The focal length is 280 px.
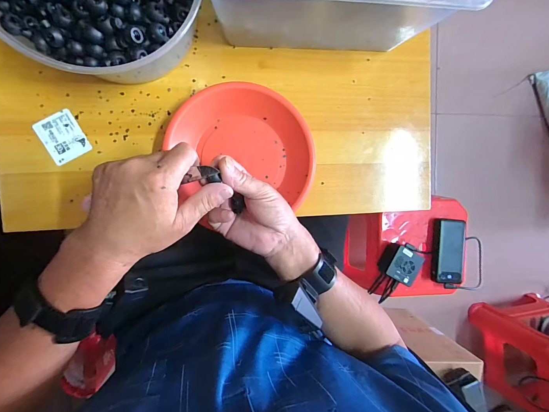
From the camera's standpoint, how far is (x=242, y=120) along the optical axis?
0.40 m

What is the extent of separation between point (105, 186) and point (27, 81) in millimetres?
233

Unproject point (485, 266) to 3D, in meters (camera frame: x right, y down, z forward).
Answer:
(0.879, 0.249, 1.161)

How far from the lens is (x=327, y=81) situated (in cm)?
40.9

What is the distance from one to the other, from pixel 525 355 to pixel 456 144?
2.554 feet

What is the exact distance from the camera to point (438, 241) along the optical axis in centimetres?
66.9

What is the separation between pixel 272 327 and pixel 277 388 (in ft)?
0.27

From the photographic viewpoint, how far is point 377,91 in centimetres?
42.1

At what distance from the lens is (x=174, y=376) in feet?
0.90

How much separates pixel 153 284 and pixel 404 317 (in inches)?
30.11

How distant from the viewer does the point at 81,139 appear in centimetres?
37.1

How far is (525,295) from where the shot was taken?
0.99 metres

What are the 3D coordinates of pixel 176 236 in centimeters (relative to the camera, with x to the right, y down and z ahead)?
(-9.6, 3.0, 27.8)

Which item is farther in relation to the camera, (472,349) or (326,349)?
(472,349)

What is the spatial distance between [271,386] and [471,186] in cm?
125.5

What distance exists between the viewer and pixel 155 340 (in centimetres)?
34.8

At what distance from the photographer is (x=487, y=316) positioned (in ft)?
2.99

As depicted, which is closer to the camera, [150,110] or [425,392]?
[425,392]

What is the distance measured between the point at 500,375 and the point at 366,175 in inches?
36.85

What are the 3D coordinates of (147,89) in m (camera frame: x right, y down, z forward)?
(-0.169, -0.156, 0.379)

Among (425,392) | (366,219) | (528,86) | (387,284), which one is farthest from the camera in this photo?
(528,86)

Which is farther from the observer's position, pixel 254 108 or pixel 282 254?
pixel 254 108

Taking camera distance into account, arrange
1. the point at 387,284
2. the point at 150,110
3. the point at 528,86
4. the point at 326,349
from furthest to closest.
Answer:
the point at 528,86
the point at 387,284
the point at 150,110
the point at 326,349
